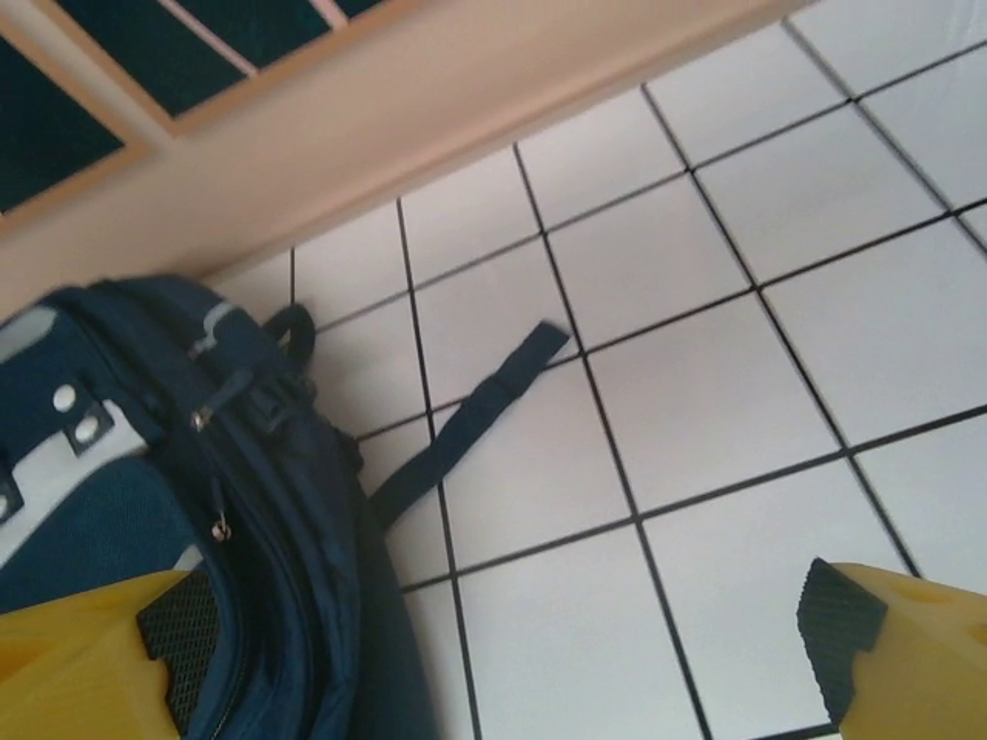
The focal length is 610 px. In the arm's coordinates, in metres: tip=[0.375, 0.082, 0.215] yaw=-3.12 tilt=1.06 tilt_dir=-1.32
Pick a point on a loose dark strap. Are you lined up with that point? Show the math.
Loose dark strap: at (471, 420)
Where the gripper would land if it went straight down: (688, 694)
Error right in the image ≈ -0.098 m
Error up in the image ≈ 0.146 m
Image right, in the arm's axes = (cos(yaw), sin(yaw)) = (cos(-3.12), sin(-3.12)) = (-1.000, -0.022)
Image up, in the arm's axes = (-sin(yaw), cos(yaw)) = (0.022, -1.000)
Move = error right × image right + error up × image up = -0.098 × (-1.000, -0.022) + 0.146 × (0.022, -1.000) = (0.101, -0.144) m
Target = tip + move = (0.375, 0.082) + (0.101, -0.144) = (0.476, -0.062) m
Length of the move = √(0.101² + (-0.144)²) = 0.176 m
Lined up (within 0.02 m)? 0.176 ≥ 0.02, so no
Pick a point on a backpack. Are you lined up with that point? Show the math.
Backpack: at (168, 507)
Where the gripper would land if it went straight down: (688, 694)
Error right in the image ≈ -0.205 m
Error up in the image ≈ 0.076 m
Image right, in the arm's axes = (cos(yaw), sin(yaw)) = (cos(-3.12), sin(-3.12)) = (-1.000, -0.022)
Image up, in the arm's axes = (-sin(yaw), cos(yaw)) = (0.022, -1.000)
Move = error right × image right + error up × image up = -0.205 × (-1.000, -0.022) + 0.076 × (0.022, -1.000) = (0.207, -0.071) m
Target = tip + move = (0.375, 0.082) + (0.207, -0.071) = (0.582, 0.011) m
Length of the move = √(0.207² + (-0.071)²) = 0.219 m
Lined up (within 0.02 m)? 0.219 ≥ 0.02, so no
